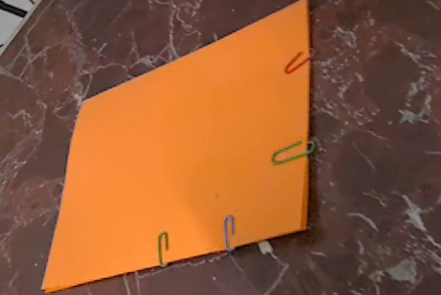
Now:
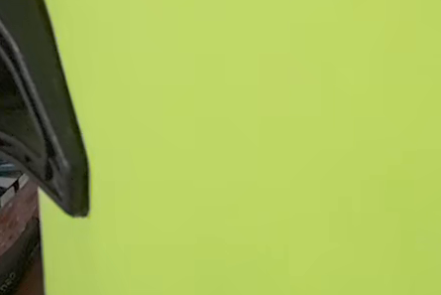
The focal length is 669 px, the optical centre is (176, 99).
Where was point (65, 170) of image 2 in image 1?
moved
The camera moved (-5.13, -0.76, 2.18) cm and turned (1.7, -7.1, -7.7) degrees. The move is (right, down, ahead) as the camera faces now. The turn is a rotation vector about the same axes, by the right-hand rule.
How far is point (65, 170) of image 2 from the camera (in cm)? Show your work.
Same point in image 1: it moved, so can't triangulate
Depth by eye ~ 14.6 cm
